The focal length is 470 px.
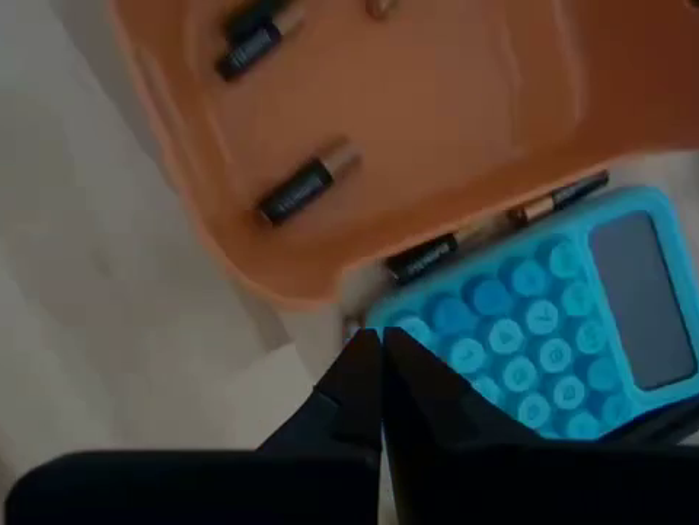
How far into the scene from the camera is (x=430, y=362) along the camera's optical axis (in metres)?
0.085

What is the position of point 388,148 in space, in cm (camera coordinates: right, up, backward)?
(1.7, 5.2, -21.7)

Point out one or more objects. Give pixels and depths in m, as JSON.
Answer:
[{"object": "blue calculator", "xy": [552, 315], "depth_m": 0.214}]

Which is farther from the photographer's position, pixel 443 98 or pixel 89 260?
pixel 443 98

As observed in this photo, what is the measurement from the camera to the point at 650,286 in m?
0.228

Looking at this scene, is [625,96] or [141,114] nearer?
[141,114]

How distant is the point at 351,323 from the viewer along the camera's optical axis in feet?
0.721

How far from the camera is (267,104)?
20.3cm

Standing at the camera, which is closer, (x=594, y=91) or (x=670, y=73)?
(x=670, y=73)

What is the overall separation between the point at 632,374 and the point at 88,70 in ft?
0.916

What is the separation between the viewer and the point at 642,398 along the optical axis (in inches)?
9.21

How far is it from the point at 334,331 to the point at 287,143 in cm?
8.7

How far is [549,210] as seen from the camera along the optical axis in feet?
0.756

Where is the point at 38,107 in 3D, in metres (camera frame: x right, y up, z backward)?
(-0.125, 0.062, -0.182)

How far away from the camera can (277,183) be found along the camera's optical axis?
0.206 metres

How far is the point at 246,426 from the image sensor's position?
0.213 metres

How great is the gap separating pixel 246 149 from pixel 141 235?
5.8cm
